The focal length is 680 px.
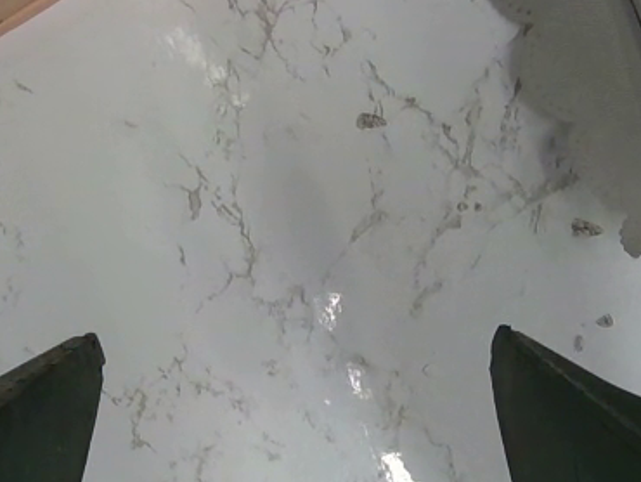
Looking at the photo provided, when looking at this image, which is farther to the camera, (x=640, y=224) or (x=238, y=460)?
(x=238, y=460)

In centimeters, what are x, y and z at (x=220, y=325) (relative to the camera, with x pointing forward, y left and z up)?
(26.1, 3.9, -3.3)

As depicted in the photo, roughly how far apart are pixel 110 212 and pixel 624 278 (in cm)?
19.2

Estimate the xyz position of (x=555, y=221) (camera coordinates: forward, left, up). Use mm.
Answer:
(244, -83, 7)

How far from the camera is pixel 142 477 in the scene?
0.267 metres

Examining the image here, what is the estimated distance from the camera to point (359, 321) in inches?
10.00

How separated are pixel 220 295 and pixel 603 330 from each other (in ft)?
0.461

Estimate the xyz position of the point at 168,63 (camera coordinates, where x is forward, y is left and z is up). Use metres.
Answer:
(0.258, 0.058, 0.067)

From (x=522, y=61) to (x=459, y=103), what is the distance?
2.5cm

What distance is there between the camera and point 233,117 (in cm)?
25.6

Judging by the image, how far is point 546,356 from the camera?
125 mm

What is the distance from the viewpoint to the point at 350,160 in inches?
9.91

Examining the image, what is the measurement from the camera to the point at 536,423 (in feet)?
0.394

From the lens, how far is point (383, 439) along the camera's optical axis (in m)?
0.255

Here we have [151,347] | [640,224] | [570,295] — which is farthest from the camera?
[151,347]

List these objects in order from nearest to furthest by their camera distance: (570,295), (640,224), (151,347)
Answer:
(640,224) < (570,295) < (151,347)

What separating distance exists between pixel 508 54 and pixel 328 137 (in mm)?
70

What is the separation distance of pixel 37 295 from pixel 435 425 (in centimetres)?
16.5

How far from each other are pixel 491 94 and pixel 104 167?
0.148m

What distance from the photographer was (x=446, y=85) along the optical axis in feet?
0.808

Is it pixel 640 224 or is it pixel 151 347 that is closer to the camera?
pixel 640 224

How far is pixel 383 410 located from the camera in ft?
0.835
